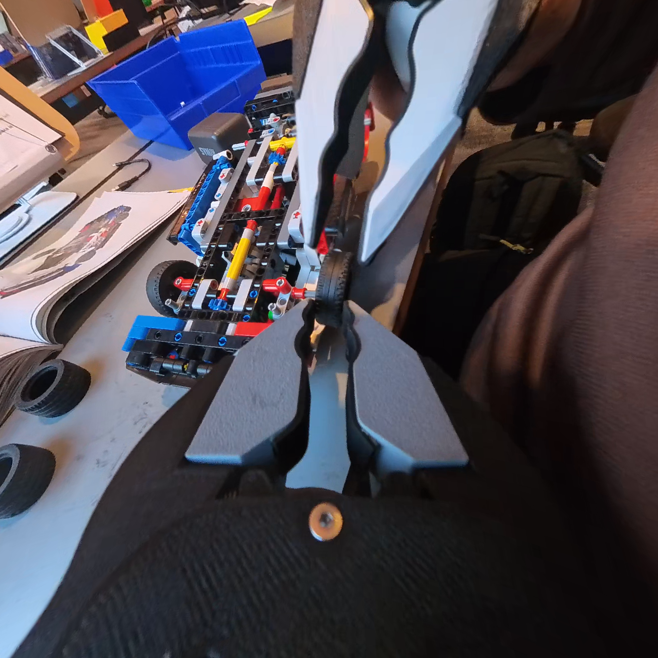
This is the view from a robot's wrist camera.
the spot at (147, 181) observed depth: 45 centimeters
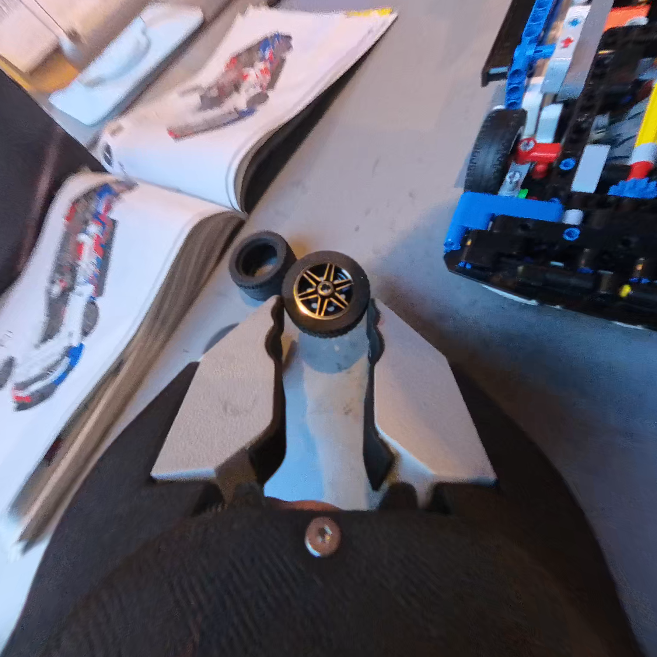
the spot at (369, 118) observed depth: 24 centimeters
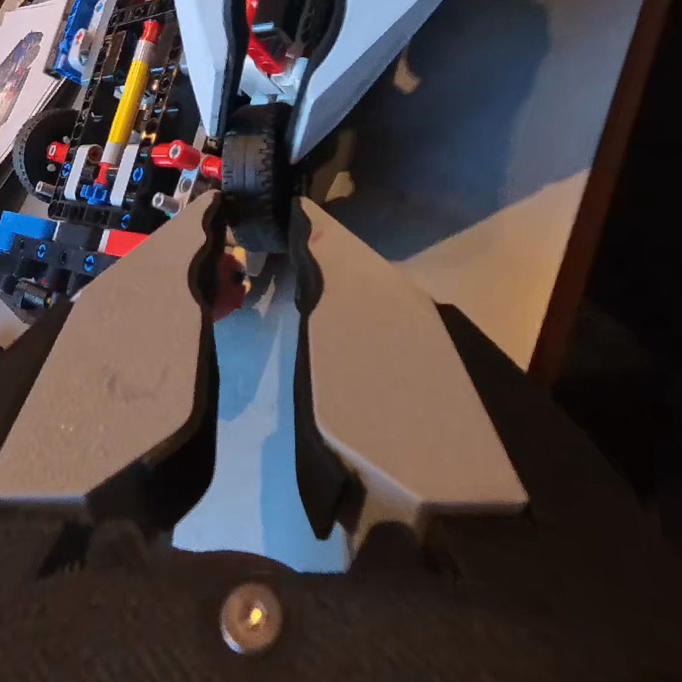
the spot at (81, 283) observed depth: 17 centimeters
